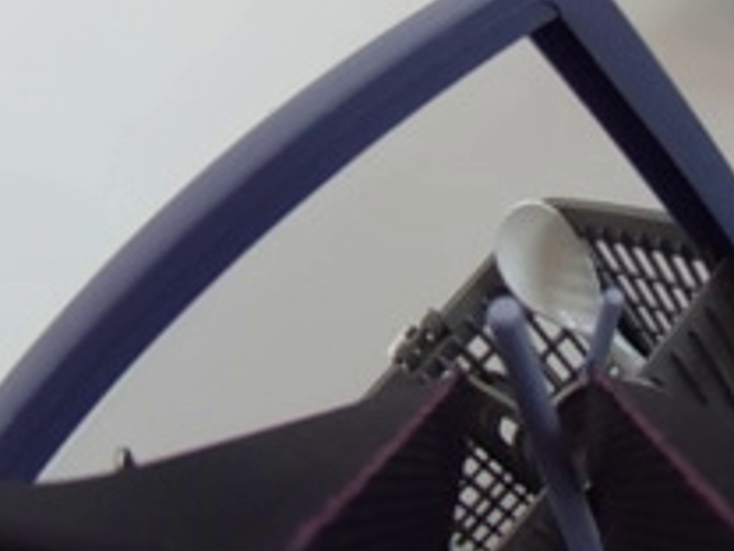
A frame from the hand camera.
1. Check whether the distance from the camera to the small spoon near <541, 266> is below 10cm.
no
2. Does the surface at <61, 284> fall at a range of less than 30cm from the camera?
no
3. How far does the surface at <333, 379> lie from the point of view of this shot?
46.5cm
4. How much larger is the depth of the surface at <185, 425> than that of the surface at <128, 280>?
41.3cm
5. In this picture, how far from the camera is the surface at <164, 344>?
64.7cm
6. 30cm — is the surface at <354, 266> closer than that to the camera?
no
